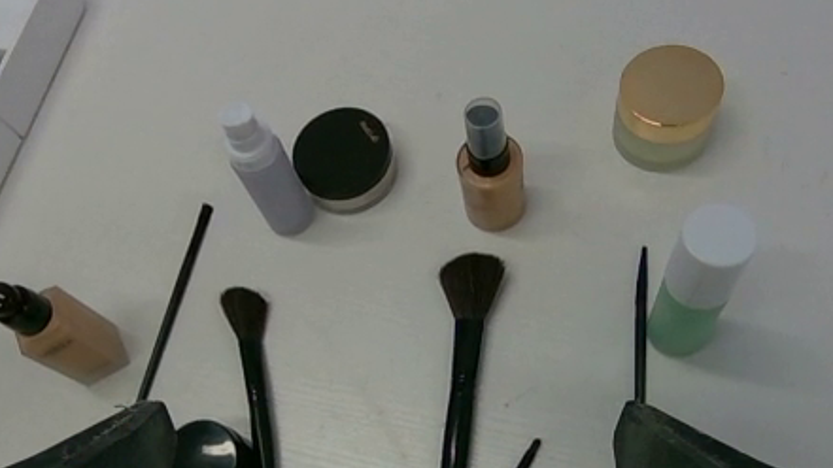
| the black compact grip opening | 6.0 cm. |
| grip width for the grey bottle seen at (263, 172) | 2.9 cm. |
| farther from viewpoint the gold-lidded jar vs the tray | The tray. |
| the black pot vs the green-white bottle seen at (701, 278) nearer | The green-white bottle. |
